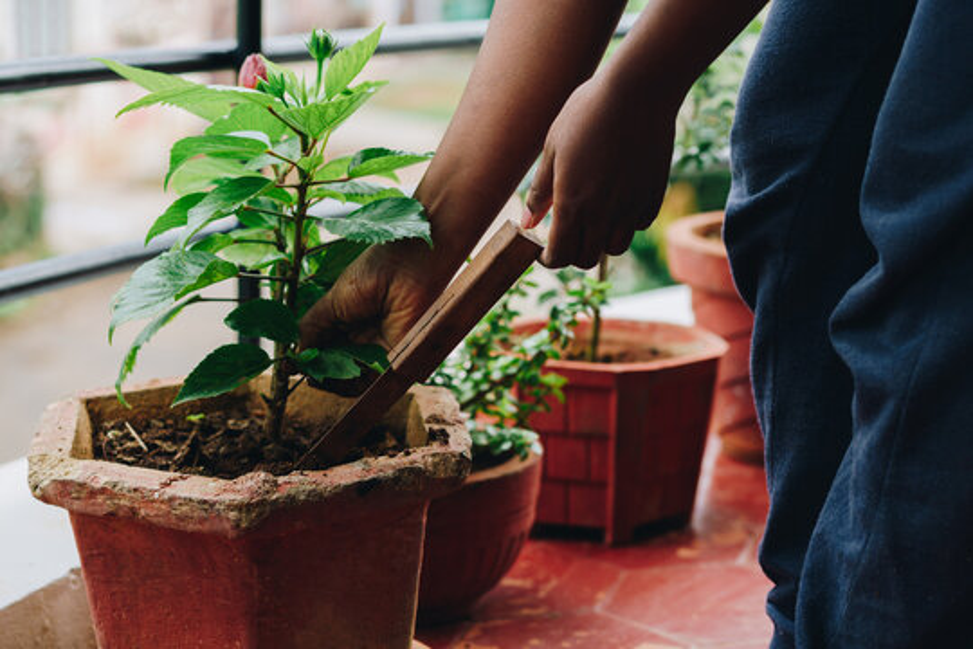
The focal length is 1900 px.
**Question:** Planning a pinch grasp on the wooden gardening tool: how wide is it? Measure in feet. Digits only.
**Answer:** 0.1

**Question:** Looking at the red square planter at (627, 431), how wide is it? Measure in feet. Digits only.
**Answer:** 0.8

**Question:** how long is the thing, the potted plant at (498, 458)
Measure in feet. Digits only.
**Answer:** 1.2

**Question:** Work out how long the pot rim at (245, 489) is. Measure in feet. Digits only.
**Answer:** 1.1

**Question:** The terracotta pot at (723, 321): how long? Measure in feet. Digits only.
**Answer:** 1.1

